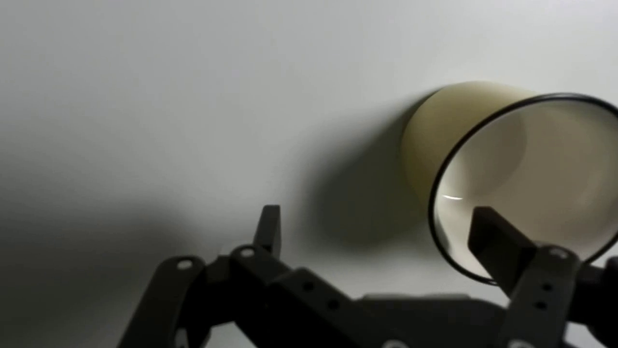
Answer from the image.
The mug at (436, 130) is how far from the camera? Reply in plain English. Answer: The mug at (436, 130) is at a depth of 7.3 in.
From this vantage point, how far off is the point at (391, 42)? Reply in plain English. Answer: Seen from the camera, the point at (391, 42) lies at a depth of 8.6 in.
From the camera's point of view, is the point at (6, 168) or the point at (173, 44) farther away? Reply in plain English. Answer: In terms of distance to the camera, between the point at (173, 44) and the point at (6, 168) the larger belongs to the point at (6, 168).
